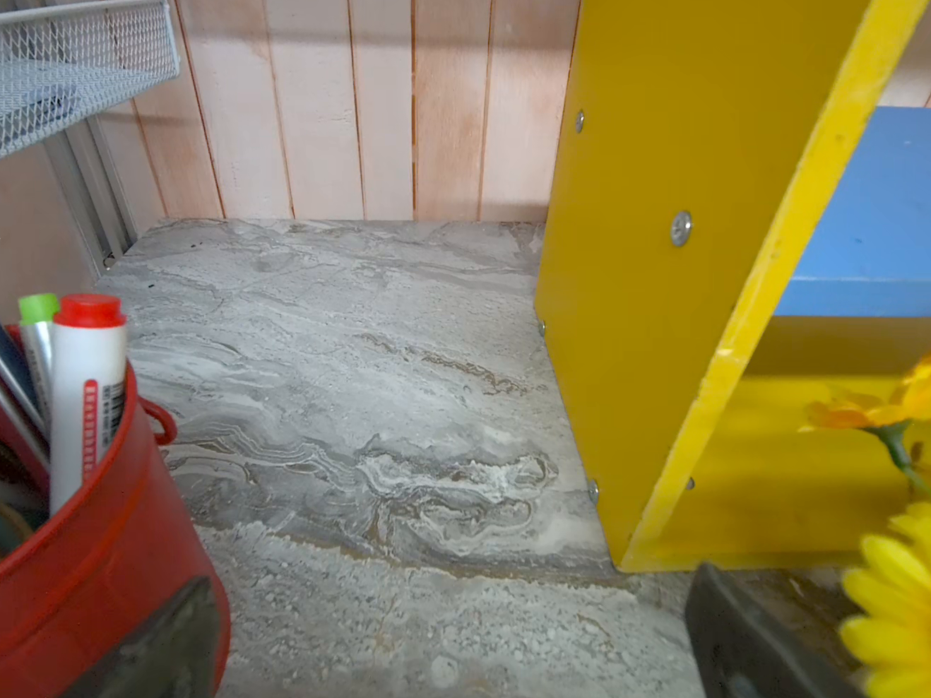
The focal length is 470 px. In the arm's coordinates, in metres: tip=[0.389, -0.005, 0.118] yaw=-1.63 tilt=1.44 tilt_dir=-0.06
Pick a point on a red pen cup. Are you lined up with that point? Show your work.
Red pen cup: at (42, 618)
Going straight down, the gripper lands: below the image
Offset right in the image ≈ -0.088 m
Offset up in the image ≈ 0.000 m
Image right, in the arm's axes = (cos(yaw), sin(yaw)) = (cos(-1.63), sin(-1.63)) = (-0.059, -0.998)
Image up, in the arm's axes = (-sin(yaw), cos(yaw)) = (0.998, -0.059)
Move = offset right * image right + offset up * image up = -0.088 * (-0.059, -0.998) + 0.000 * (0.998, -0.059) = (0.005, 0.088) m
Goal = tip + move = (0.389, -0.005) + (0.005, 0.088) = (0.394, 0.083) m
Distance to move = sqrt(0.005^2 + 0.088^2) = 0.088 m
Lined up (within 0.02 m)? 0.088 >= 0.02, so no
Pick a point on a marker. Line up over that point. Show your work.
Marker: at (87, 392)
Going straight down, the gripper lands: below the image
Offset right in the image ≈ -0.091 m
Offset up in the image ≈ 0.039 m
Image right, in the arm's axes = (cos(yaw), sin(yaw)) = (cos(-1.63), sin(-1.63)) = (-0.059, -0.998)
Image up, in the arm's axes = (-sin(yaw), cos(yaw)) = (0.998, -0.059)
Move = offset right * image right + offset up * image up = -0.091 * (-0.059, -0.998) + 0.039 * (0.998, -0.059) = (0.044, 0.089) m
Goal = tip + move = (0.389, -0.005) + (0.044, 0.089) = (0.433, 0.084) m
Distance to move = sqrt(0.044^2 + 0.089^2) = 0.099 m
Lined up to begin with (within 0.02 m)? 0.099 >= 0.02, so no
